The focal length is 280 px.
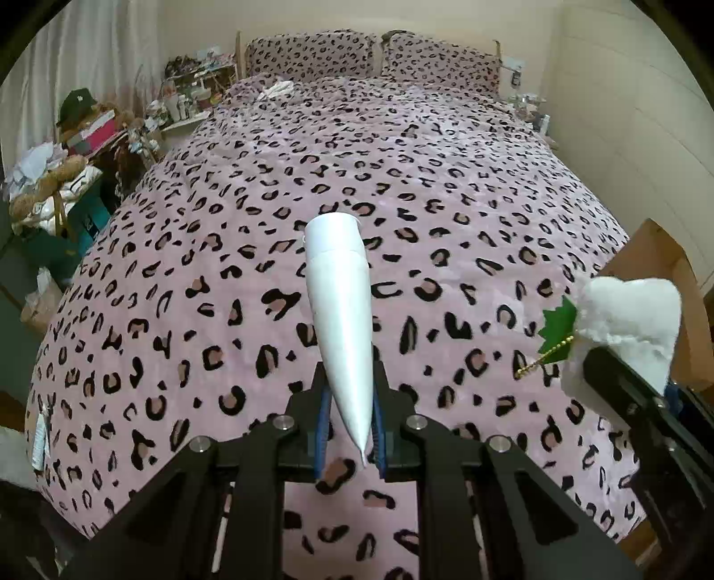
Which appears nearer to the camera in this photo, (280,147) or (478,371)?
(478,371)

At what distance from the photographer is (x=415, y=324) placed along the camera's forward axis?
0.993 feet

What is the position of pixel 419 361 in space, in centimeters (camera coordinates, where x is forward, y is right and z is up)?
(28.3, 7.5, -6.9)

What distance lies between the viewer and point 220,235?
38.9cm

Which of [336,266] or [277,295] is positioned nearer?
[336,266]

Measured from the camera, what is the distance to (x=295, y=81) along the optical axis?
1215 mm

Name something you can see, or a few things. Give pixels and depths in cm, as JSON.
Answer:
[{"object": "white tapered plastic tube", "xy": [342, 321], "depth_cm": 9.9}, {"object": "pink leopard-print bed cover", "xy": [402, 188], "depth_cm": 46.3}, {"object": "green leaf tag", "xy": [558, 326], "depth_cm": 11.6}]

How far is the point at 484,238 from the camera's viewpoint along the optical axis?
0.385m

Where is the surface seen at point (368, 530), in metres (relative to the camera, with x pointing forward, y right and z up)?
(0.185, 0.018, -0.215)

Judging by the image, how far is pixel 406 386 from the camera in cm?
27.2

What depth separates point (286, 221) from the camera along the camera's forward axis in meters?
0.409

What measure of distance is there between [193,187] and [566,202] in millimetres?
875

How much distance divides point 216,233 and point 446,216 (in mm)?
373

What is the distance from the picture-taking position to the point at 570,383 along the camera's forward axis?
0.099 metres

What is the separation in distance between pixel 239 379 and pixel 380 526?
212mm

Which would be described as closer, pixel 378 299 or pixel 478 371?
pixel 478 371

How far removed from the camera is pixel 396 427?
7.7 centimetres

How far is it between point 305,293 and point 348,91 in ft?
3.529
